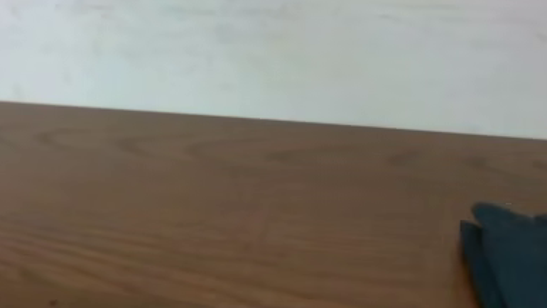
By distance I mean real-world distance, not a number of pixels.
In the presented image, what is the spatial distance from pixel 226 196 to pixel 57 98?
1.246 feet

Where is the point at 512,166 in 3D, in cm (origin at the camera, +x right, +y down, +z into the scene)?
(26.8, 1.4, 50.1)

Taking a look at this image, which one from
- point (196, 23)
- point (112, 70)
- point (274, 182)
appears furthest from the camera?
point (112, 70)

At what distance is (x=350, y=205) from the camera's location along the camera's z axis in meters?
0.44

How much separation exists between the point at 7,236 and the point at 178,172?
17.0 cm

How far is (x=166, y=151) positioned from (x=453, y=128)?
35.8 centimetres

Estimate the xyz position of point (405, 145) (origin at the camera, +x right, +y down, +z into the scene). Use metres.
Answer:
(0.162, -0.010, 0.555)

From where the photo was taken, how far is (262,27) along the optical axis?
1.914ft

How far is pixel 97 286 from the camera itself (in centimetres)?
35.3

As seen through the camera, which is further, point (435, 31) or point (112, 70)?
point (112, 70)

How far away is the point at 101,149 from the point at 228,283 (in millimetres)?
292

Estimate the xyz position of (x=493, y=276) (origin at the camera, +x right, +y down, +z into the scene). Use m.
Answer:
(0.153, 0.084, 0.304)

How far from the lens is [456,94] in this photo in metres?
0.56

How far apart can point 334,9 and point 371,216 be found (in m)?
0.26

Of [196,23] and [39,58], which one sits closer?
[196,23]

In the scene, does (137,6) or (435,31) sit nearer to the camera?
(435,31)

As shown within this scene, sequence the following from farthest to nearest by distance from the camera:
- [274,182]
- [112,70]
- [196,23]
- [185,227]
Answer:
1. [112,70]
2. [196,23]
3. [274,182]
4. [185,227]

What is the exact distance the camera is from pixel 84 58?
0.66m

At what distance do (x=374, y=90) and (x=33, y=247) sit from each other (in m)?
0.41

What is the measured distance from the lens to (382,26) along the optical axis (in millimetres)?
549

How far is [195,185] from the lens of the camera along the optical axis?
0.48 metres

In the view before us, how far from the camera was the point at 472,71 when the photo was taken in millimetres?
546

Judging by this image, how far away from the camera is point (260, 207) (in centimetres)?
44.2
